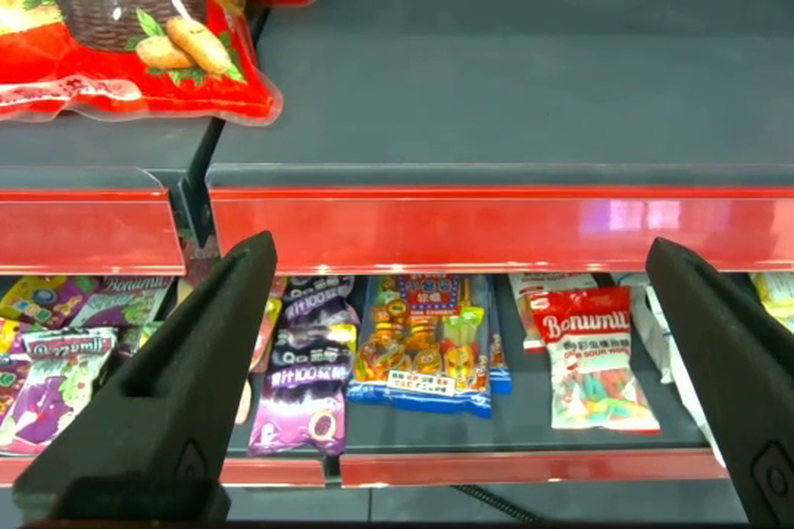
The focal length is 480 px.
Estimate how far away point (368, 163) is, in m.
0.205
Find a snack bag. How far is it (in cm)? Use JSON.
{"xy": [581, 316], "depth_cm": 58.6}
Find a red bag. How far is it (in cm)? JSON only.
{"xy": [113, 59], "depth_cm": 21.4}
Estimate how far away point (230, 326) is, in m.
0.094
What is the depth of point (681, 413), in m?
0.535
